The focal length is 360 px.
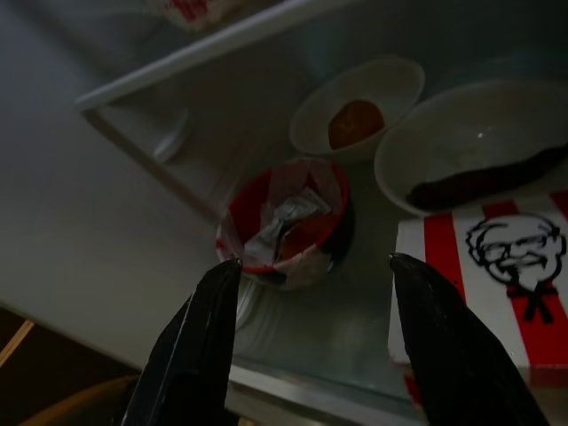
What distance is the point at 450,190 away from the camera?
30.7 centimetres

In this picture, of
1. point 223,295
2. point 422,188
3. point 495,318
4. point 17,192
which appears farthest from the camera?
point 422,188

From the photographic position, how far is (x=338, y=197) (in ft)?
1.120

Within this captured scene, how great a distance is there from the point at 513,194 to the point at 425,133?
99mm

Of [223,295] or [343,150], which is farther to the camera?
[343,150]

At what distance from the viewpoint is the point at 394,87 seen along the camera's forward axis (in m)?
0.408

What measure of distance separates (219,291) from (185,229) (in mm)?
245

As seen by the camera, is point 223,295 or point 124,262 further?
point 124,262

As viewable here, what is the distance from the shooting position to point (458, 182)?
12.10 inches

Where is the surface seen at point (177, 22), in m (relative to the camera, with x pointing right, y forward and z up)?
(-0.058, 0.197, 0.102)

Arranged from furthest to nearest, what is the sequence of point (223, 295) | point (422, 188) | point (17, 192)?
point (422, 188)
point (17, 192)
point (223, 295)

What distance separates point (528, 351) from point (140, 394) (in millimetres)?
143

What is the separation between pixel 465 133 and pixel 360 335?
21.5 centimetres

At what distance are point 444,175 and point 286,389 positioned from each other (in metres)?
0.234

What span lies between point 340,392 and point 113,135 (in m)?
0.268

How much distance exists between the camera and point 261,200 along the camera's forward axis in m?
0.379

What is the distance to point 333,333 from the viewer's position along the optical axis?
0.327 m

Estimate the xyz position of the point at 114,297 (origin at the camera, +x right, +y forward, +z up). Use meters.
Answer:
(-0.127, 0.272, -0.068)

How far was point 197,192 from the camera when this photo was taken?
13.26 inches

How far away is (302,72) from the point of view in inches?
17.75

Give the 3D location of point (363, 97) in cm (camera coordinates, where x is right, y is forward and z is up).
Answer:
(9.8, 43.5, 13.5)

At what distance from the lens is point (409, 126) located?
349 millimetres

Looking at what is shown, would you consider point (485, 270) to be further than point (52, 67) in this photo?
No
